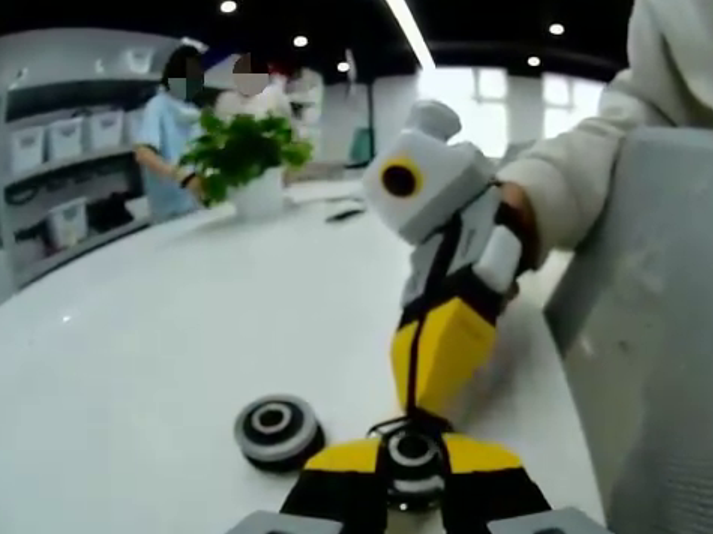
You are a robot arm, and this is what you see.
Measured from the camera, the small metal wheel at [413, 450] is 0.112 m away.
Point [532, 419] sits 0.137 m from the camera.
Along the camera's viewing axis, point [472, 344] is 0.129 m out.
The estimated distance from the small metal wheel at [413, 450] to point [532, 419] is 0.075 m.
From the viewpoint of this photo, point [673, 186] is 0.141 m away.
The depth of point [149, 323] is 0.287 m.
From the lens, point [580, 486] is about 0.090 m away.
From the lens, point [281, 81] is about 3.335 m away.
